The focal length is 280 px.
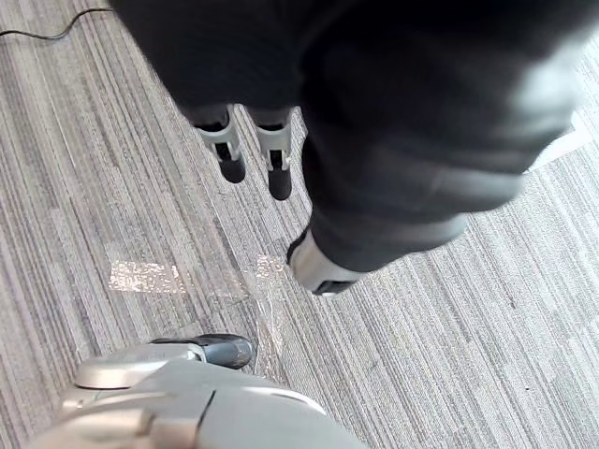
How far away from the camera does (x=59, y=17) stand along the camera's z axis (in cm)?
59.1

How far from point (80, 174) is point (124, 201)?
0.095 m

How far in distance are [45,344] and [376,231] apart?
659mm

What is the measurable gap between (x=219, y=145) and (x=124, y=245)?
469 millimetres

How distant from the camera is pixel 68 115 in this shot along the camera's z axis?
0.562 m

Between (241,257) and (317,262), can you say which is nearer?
(317,262)

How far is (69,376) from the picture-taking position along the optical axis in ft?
1.601

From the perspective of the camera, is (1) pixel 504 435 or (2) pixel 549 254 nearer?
(1) pixel 504 435

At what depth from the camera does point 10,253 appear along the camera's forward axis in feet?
1.643

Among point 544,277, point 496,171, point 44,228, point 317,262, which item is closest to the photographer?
point 496,171

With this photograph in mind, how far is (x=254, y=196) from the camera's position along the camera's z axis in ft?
2.049

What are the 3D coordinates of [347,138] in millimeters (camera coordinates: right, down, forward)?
(9, -21, 64)

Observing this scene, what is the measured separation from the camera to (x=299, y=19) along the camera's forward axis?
0.055 m

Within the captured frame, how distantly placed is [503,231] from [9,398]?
1128mm

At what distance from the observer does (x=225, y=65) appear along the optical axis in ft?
0.227

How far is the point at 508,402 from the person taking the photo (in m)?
0.684

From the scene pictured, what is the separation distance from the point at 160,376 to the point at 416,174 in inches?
11.58

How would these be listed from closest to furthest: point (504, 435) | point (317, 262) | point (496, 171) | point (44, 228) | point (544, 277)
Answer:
1. point (496, 171)
2. point (317, 262)
3. point (44, 228)
4. point (504, 435)
5. point (544, 277)

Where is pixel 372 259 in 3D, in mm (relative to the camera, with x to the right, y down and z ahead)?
(32, 13, 135)

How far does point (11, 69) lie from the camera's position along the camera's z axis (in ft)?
1.808

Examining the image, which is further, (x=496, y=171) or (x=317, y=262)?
(x=317, y=262)

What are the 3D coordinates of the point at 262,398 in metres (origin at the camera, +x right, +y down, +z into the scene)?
(-0.034, 0.128, 0.220)

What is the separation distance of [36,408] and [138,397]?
0.440 meters
